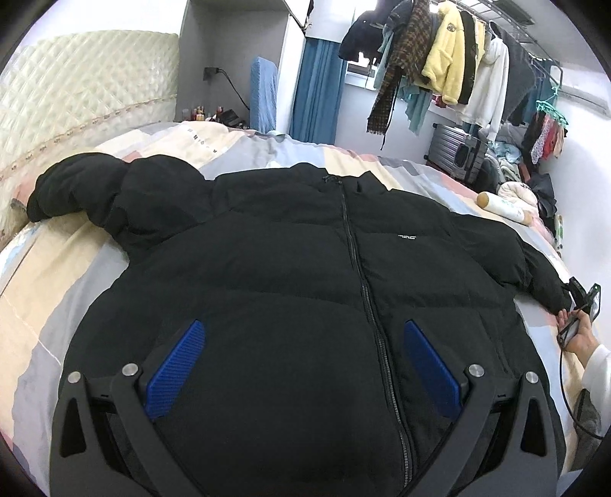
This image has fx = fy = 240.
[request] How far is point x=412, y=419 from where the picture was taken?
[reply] Roughly 12.7 cm.
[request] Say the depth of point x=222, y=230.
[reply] Close to 28.2 cm.
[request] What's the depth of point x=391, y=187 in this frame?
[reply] Looks like 59.8 cm.
